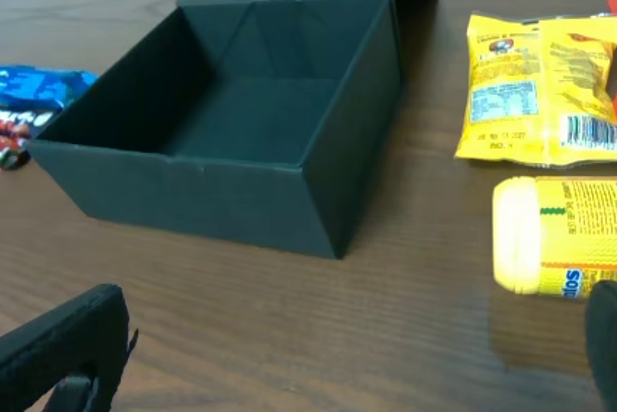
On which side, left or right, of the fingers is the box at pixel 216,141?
left

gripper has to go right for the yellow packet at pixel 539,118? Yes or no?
yes

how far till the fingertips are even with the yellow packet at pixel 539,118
approximately 20.1 cm

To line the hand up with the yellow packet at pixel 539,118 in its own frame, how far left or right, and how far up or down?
right: 11.6 cm, down: 3.3 cm

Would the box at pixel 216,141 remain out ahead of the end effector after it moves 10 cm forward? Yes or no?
yes

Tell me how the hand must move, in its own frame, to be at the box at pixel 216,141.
left: 11.0 cm, down: 8.4 cm, forward: 27.9 cm

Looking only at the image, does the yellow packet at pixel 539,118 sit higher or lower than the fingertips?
higher

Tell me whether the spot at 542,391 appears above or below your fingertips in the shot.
below

